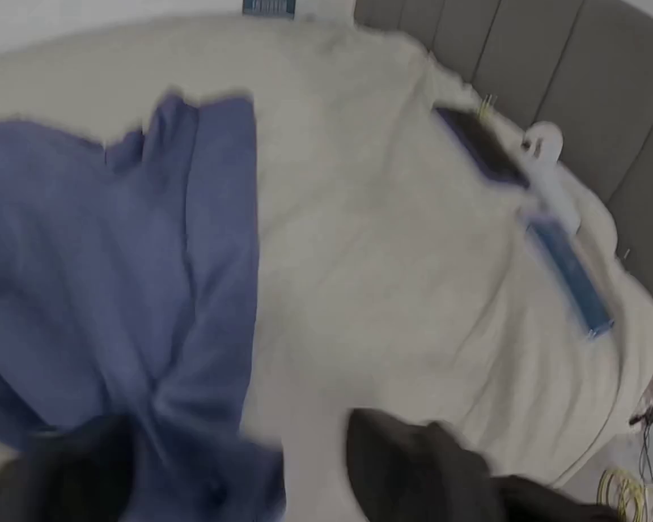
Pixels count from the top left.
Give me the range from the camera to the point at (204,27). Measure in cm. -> 73.4
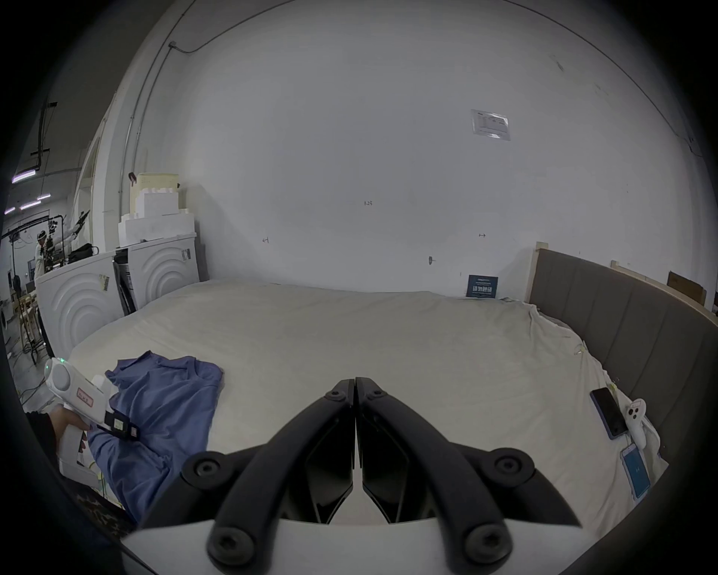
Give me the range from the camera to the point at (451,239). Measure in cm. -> 100.8
